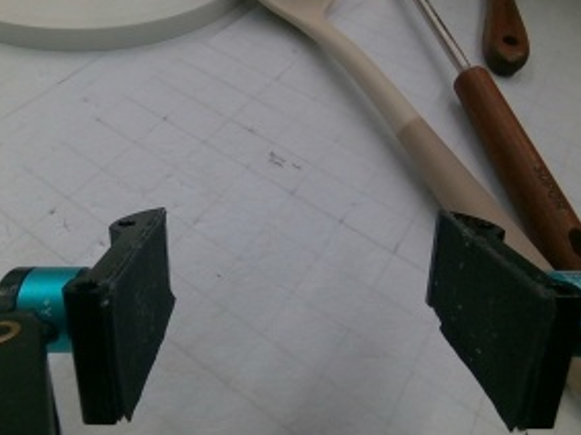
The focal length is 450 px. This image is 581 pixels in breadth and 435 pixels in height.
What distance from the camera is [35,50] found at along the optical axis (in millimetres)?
221

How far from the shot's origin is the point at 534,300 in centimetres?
7.4

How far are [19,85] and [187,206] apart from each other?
0.110 metres

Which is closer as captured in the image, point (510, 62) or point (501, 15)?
point (510, 62)

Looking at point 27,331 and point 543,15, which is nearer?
point 27,331

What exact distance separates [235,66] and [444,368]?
17.3 centimetres

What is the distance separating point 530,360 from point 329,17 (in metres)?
0.247

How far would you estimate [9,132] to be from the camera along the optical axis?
18.8 centimetres

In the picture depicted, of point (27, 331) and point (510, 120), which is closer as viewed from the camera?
point (27, 331)

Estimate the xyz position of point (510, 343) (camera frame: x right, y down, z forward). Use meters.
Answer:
(0.038, 0.022, 0.080)

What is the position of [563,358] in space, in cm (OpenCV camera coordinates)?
(4.2, 2.2, 7.2)

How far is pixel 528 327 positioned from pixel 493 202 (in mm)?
122

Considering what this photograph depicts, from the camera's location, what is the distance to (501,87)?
0.844ft

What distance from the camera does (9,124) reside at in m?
0.190

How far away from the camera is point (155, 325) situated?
0.298 ft

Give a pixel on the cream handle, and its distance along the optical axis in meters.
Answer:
(397, 107), 0.210 meters

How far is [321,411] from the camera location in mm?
142

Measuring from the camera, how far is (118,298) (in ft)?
0.234
